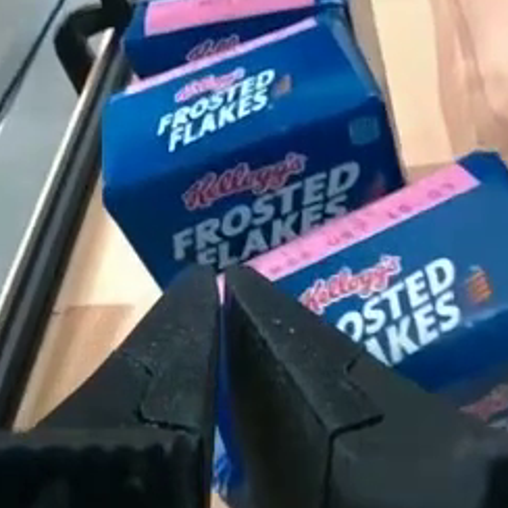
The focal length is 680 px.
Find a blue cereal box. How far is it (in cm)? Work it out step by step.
Pixel: (246, 138)
Opposite edges: (105, 203), (383, 98)
Apparent size = sqrt((383 - 105)^2 + (203 - 98)^2) = 297 px
Real size: about 7.2 cm
Depth = focal length * real size / apparent size = 680 * 7.2 / 297 = 16.5 cm
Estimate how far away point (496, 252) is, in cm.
11.6
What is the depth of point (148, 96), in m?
0.180
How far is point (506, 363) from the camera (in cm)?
10.7
